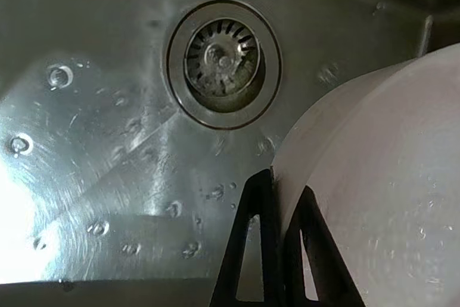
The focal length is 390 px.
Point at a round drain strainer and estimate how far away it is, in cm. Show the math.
Location: (223, 55)
Edge pixels: (196, 9), (251, 121)
Apparent span = √((251 − 196)² + (121 − 9)²) = 125 px
Actual span ≈ 11.8 cm
Depth = focal length × actual span ÷ apparent span = 390 × 11.8 ÷ 125 = 36.8 cm
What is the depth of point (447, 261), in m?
0.17
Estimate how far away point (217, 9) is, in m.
0.36
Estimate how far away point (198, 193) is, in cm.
40.7
